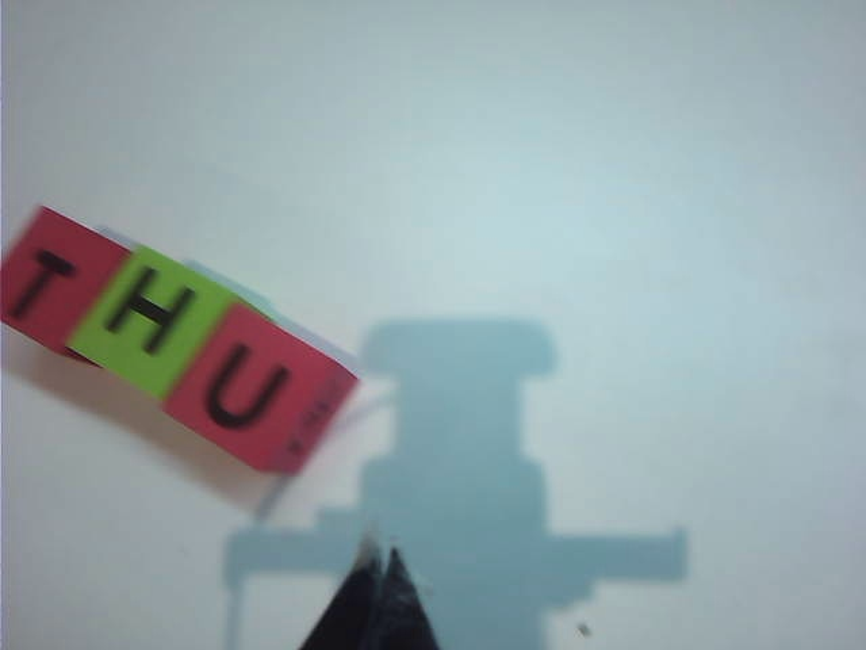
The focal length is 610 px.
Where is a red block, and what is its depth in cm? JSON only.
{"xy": [260, 392], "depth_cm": 23.8}
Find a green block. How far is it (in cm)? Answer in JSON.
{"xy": [145, 344], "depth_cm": 24.6}
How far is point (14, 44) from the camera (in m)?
0.352
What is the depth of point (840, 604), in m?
0.247
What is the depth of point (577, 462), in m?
0.270
